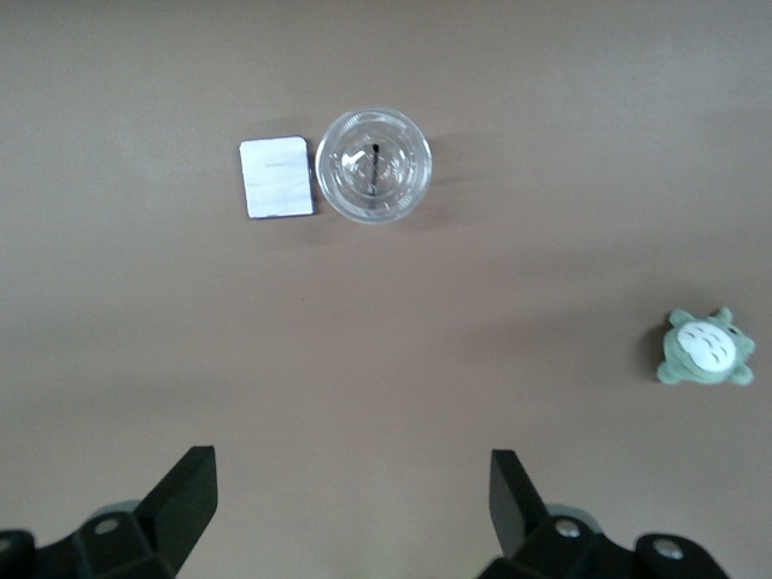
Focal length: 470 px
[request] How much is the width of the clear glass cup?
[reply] 101 millimetres
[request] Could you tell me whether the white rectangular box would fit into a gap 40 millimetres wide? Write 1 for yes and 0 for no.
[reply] 0
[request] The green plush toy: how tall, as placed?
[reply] 72 millimetres
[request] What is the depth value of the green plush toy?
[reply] 525 millimetres
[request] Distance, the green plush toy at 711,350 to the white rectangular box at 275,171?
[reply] 535 millimetres
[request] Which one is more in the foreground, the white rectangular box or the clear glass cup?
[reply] the clear glass cup
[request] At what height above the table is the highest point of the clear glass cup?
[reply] 154 millimetres
